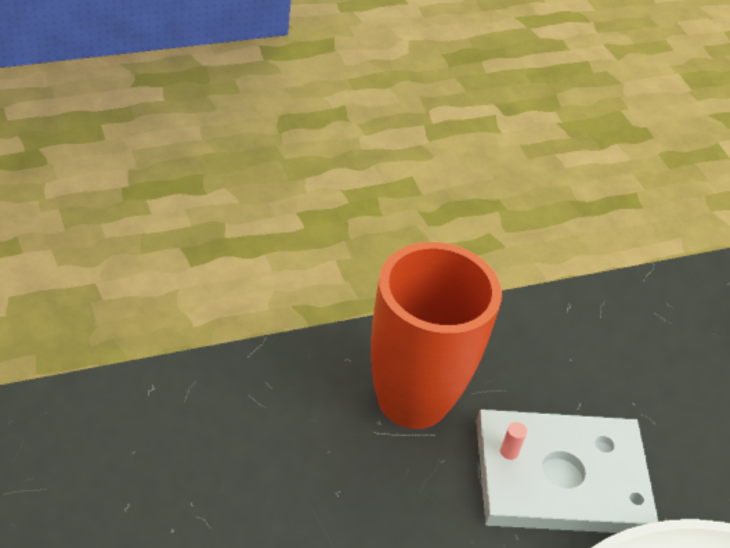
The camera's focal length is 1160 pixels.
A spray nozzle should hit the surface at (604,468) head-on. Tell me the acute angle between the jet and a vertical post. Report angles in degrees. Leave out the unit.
0

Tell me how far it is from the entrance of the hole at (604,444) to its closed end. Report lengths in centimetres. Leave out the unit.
0.5

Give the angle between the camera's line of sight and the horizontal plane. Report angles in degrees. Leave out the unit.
46

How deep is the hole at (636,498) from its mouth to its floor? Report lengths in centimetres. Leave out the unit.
0.7

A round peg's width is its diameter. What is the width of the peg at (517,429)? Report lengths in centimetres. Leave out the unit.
1.0

